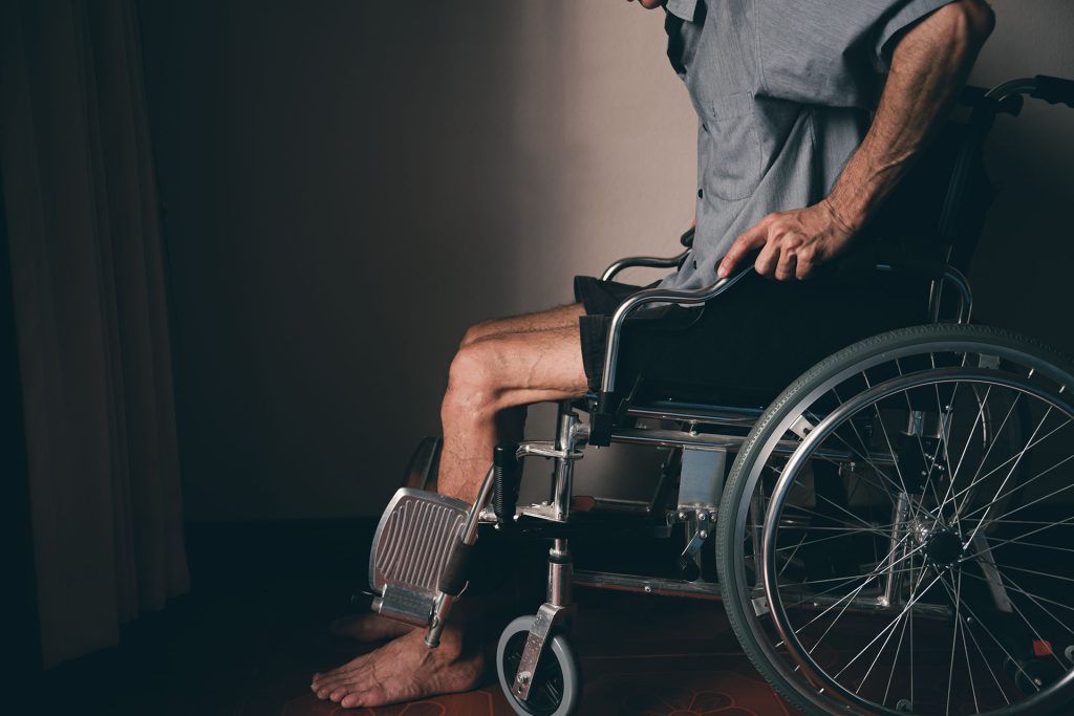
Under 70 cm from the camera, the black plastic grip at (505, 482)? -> no
